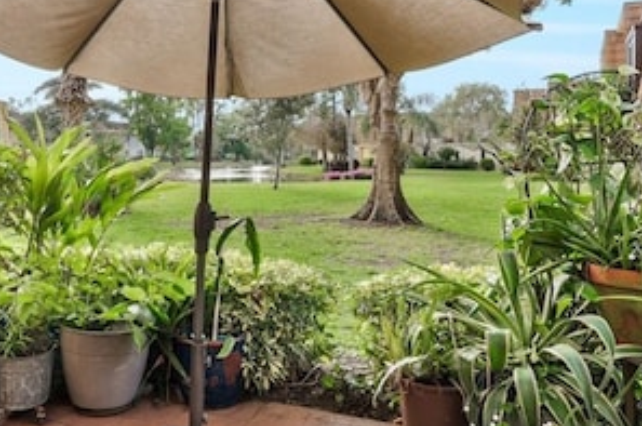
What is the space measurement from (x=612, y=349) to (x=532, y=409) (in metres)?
0.33

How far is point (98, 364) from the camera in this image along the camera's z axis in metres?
2.66

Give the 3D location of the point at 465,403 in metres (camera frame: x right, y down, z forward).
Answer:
(0.52, 0.70, 2.43)

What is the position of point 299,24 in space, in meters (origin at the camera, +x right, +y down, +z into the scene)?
(-0.11, -0.87, 2.61)

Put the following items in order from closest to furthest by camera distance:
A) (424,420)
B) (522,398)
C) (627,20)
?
(522,398) < (424,420) < (627,20)

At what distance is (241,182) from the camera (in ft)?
68.3

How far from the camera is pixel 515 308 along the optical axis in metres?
2.42

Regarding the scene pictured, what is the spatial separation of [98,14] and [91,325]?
144cm

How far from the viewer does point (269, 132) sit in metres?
19.8

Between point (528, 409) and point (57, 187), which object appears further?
point (57, 187)

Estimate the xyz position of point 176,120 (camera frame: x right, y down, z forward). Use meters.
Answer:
(-5.59, -3.57, 21.29)

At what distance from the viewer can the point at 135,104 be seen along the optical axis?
19.8 meters

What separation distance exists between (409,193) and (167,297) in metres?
13.9

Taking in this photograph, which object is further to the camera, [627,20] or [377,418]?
[627,20]

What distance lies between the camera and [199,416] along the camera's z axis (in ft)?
7.32

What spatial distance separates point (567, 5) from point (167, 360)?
929 centimetres

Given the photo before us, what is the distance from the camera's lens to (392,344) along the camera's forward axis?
2.68 m

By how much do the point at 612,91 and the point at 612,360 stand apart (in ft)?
3.18

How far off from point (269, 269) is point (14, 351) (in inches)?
51.5

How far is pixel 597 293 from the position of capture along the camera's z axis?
2286mm

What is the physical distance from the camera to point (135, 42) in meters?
2.61

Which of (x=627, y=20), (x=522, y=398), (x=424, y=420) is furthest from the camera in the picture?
(x=627, y=20)

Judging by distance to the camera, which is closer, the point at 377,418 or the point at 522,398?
the point at 522,398
